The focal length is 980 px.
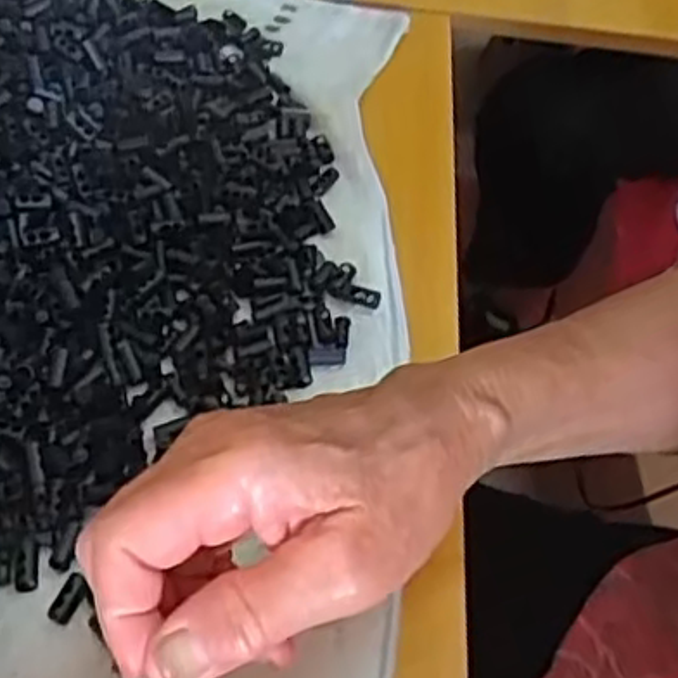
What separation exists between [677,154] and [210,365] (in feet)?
1.844

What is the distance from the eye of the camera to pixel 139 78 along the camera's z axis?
0.544m

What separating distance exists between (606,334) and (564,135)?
0.500m

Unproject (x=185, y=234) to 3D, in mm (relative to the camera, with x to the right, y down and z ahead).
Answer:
(-78, -53, 491)

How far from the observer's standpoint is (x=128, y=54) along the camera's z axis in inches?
21.71

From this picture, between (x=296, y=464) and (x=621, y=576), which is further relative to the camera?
(x=621, y=576)

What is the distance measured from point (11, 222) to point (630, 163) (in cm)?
57.9

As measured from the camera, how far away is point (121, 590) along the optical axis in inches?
11.04

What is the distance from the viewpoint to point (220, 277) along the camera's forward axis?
478 millimetres

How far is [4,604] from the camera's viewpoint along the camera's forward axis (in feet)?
1.226

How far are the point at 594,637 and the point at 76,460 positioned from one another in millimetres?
239

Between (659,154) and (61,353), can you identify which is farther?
(659,154)

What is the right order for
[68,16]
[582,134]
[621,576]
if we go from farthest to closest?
[582,134]
[68,16]
[621,576]

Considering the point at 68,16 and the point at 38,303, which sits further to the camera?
the point at 68,16

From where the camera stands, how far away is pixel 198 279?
1.552 ft

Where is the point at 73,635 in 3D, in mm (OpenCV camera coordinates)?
(-99, 109, 364)

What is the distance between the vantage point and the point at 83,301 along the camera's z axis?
452mm

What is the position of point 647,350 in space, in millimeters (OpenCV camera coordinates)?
(113, 3, 379)

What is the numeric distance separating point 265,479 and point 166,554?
0.121ft

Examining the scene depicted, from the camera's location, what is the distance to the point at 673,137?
2.797ft

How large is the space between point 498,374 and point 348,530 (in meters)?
0.087

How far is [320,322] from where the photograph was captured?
47.6 cm

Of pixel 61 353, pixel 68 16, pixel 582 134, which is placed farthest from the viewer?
pixel 582 134
